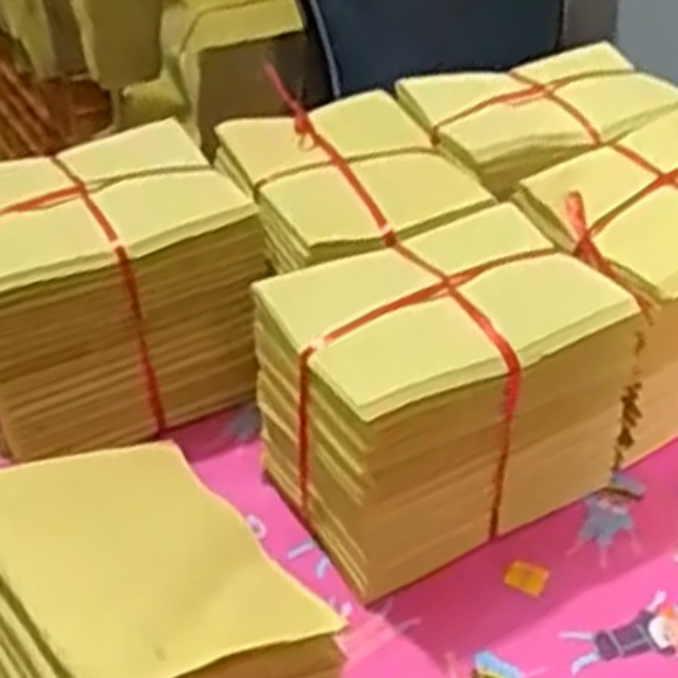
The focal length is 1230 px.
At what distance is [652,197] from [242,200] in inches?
8.99

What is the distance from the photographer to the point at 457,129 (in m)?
0.771

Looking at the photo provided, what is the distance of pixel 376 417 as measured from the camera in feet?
1.833

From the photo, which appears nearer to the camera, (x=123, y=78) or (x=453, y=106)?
(x=453, y=106)

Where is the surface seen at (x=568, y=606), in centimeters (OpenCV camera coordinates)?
(11.7, 13.6, 62.1)

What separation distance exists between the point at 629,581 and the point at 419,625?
0.114 meters

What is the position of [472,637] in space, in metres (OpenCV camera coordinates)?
(0.066, 0.149, 0.612)

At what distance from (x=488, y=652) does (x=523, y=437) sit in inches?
4.22

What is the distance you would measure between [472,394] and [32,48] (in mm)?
1422

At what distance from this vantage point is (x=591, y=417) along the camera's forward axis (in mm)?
636

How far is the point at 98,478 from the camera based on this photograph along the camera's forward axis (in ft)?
1.939

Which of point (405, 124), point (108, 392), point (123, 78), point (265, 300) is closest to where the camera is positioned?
point (265, 300)

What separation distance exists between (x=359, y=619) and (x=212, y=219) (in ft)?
0.768

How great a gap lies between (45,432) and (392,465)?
0.232 metres

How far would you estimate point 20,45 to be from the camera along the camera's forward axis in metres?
1.849

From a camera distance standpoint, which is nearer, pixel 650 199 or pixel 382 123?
pixel 650 199

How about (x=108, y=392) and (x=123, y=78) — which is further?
(x=123, y=78)

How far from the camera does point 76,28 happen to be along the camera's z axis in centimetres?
161.6

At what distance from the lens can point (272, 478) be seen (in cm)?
71.5

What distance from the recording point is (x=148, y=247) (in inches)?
26.94

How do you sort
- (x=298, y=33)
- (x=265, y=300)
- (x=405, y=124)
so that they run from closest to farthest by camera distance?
1. (x=265, y=300)
2. (x=405, y=124)
3. (x=298, y=33)

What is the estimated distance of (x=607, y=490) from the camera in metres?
0.685

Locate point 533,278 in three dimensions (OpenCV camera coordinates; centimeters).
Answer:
(10.2, -3.2, 64.2)
